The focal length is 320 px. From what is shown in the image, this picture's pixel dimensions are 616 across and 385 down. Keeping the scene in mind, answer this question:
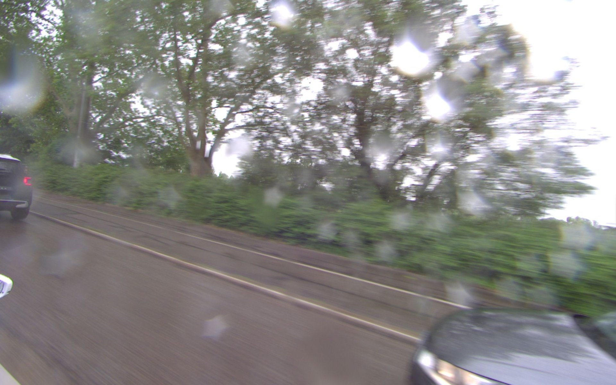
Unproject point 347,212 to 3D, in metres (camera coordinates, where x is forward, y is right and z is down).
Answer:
(9.29, 1.13, 0.32)

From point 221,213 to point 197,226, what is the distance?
0.91m

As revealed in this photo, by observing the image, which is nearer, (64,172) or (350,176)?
(350,176)

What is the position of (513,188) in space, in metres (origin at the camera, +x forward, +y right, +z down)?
(7.73, 4.98, -0.30)

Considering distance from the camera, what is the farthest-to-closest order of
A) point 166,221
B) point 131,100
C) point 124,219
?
point 131,100, point 166,221, point 124,219

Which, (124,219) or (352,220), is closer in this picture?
(352,220)

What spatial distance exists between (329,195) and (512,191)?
5.36m

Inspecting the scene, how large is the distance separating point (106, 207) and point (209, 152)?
5077 mm

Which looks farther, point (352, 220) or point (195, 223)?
point (195, 223)

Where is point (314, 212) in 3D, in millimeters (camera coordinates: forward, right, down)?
(9387, 146, 335)

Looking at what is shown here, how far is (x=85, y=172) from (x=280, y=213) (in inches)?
472

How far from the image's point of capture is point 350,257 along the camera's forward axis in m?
8.61

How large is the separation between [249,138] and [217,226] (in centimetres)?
359

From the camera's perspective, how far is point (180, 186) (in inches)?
511

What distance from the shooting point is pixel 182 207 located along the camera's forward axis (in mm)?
11810

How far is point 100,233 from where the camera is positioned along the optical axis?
7.62m

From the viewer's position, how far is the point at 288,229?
9.83 meters

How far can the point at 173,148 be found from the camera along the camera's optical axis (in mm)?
19105

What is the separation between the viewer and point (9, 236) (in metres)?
7.23

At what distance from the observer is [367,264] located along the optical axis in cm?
806

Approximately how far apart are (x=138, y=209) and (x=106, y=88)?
189 inches

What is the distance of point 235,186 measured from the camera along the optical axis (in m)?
13.2

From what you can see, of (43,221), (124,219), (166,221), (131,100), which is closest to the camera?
(43,221)
